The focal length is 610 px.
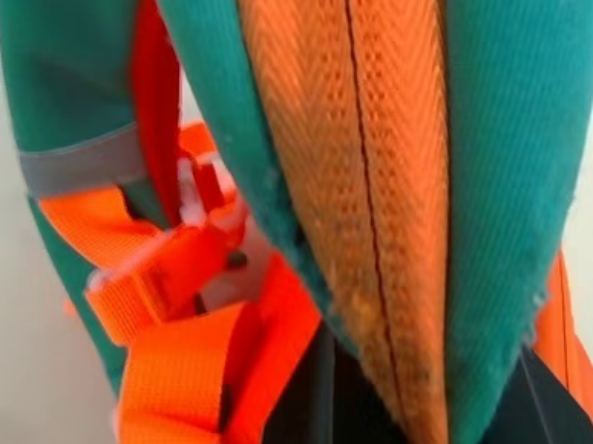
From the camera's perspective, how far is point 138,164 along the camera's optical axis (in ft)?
0.519

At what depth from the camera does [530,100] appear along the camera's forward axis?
57 mm

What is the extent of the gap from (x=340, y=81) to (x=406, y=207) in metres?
0.014

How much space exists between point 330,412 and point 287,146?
27 mm

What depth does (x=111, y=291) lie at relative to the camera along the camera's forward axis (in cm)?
14.4

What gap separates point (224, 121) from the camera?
6.5cm

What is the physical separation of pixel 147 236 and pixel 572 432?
0.394 ft

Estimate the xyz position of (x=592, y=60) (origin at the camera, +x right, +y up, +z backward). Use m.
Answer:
(0.030, 0.016, -0.060)

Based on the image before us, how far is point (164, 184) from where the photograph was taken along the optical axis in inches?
6.38

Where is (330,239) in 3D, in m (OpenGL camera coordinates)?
(0.003, -0.002, -0.060)

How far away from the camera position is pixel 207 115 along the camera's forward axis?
0.219 ft

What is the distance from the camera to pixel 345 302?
0.199 ft

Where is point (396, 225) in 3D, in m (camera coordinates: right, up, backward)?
(0.010, 0.000, -0.058)

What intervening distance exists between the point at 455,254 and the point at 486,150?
1.1 cm

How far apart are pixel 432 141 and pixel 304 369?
3.0 cm

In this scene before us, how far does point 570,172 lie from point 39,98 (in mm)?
123

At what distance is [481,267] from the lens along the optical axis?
0.189 feet

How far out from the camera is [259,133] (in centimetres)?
6.3
